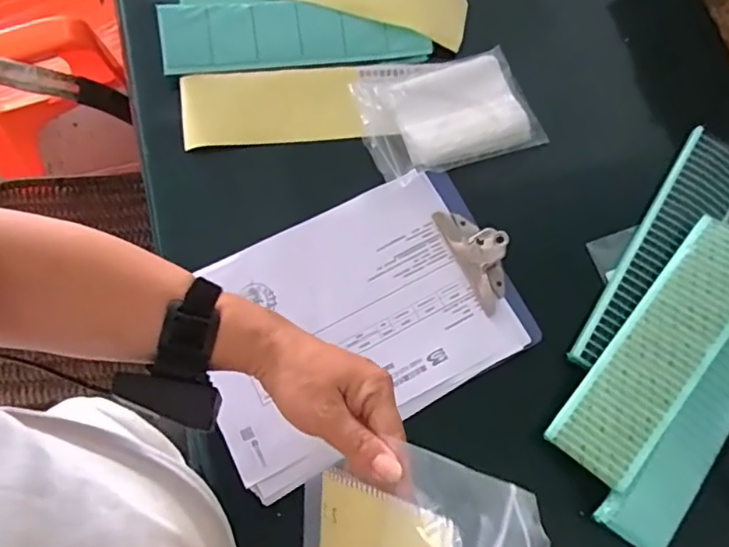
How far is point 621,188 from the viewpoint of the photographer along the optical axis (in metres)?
0.970

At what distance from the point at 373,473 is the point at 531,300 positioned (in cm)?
77.6

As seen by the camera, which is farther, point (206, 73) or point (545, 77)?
point (545, 77)

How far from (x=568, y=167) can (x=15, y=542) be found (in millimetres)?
947

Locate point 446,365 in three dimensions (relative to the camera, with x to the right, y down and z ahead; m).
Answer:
(0.081, 0.090, 0.576)

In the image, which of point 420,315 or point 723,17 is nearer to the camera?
point 420,315

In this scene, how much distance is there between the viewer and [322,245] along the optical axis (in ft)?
1.984

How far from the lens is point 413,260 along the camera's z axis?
605 mm

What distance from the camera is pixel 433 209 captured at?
61.7 centimetres

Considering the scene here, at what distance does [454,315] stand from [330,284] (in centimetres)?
12.9

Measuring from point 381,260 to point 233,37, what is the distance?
29.7 centimetres

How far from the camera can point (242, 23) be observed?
0.650 meters

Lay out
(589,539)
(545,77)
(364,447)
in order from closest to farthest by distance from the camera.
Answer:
(364,447) → (589,539) → (545,77)

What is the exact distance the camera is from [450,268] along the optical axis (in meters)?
0.604

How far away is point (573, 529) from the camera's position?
557 millimetres

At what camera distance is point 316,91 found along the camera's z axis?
641mm

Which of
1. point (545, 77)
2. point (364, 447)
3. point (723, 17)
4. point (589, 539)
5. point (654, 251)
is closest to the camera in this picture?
point (364, 447)

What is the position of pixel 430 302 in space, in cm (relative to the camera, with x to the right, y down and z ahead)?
(6.7, 3.0, 59.4)

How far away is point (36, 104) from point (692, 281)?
1.062 m

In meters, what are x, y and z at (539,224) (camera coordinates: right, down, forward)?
(0.307, -0.086, 1.031)

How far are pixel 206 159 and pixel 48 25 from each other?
468 mm

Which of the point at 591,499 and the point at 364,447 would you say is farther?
the point at 591,499

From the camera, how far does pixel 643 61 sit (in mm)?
866
